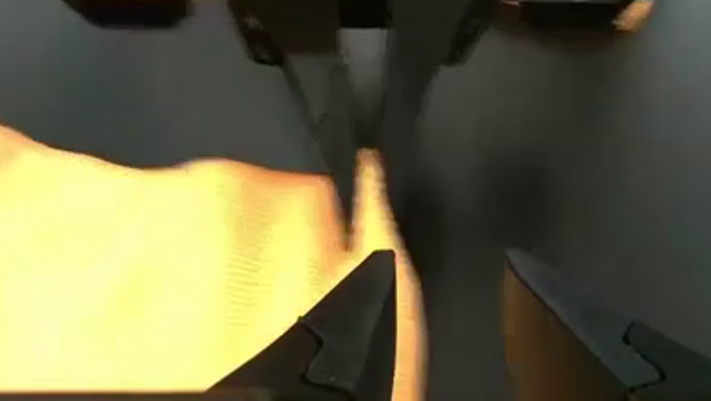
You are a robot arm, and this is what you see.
From where the picture was taken, the surface at (380, 197) is about 16.4 cm away.
Measured from the camera, the surface at (82, 311) is 17.8 cm away.
The surface at (241, 219) and the surface at (169, 82) sit about 9.7 cm from each other.
Comparing the surface at (169, 82) with the surface at (241, 219), the object at greater depth is the surface at (169, 82).
In this image, the depth of the surface at (203, 224) is roughly 19.0 cm.
The direct distance between the surface at (380, 197) and the surface at (330, 110) works out to 2.9 cm.
The scene depth at the surface at (330, 110) is 16.0 cm.
